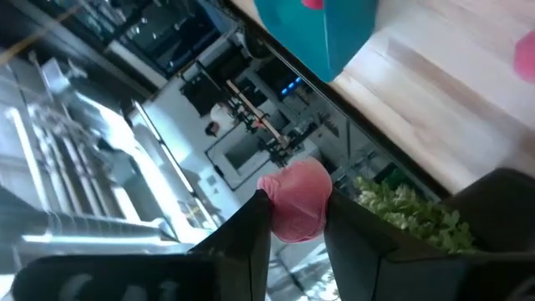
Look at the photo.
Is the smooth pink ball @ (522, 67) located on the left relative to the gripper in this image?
No.
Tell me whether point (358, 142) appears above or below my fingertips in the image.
Above.
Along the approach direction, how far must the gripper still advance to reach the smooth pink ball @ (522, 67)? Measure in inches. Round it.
Roughly 3 inches.
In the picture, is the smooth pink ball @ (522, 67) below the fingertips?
No.
